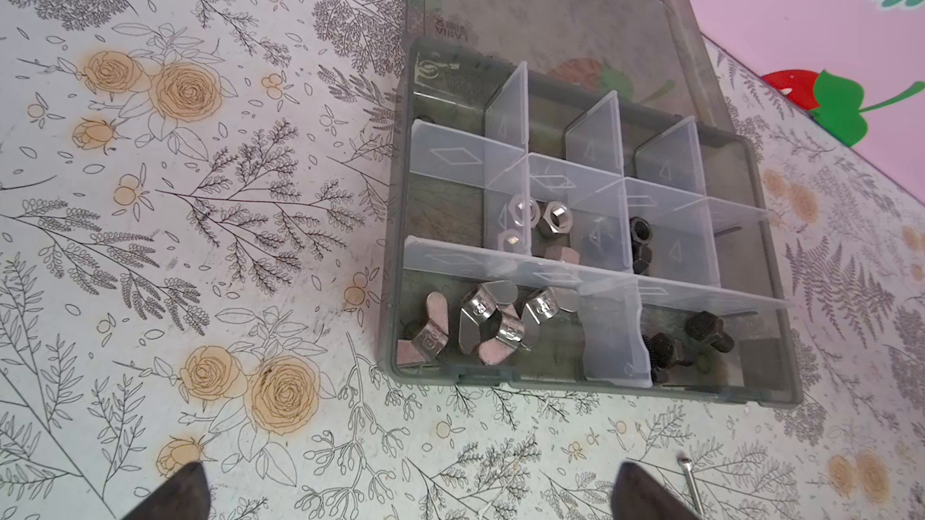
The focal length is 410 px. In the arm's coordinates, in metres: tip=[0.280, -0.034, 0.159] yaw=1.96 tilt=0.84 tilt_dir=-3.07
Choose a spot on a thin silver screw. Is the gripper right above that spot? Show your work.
Thin silver screw: at (692, 484)
Spot straight below the gripper: (330, 426)
Error right in the picture ≈ 0.254 m
Error up in the picture ≈ -0.042 m
Picture right, in the arm's axes = (cos(yaw), sin(yaw)) = (cos(1.96), sin(1.96)) = (-0.379, 0.925)
Picture up, in the arm's axes = (-sin(yaw), cos(yaw)) = (-0.925, -0.379)
Move = error right · picture right + error up · picture up = 0.254 · (-0.379, 0.925) + (-0.042) · (-0.925, -0.379) = (-0.057, 0.251) m
New position = tip + move = (0.280, -0.034) + (-0.057, 0.251) = (0.223, 0.217) m
Length of the move = √((-0.057)² + 0.251²) = 0.257 m
Lined up (within 0.02 m)? 0.257 ≥ 0.02, so no
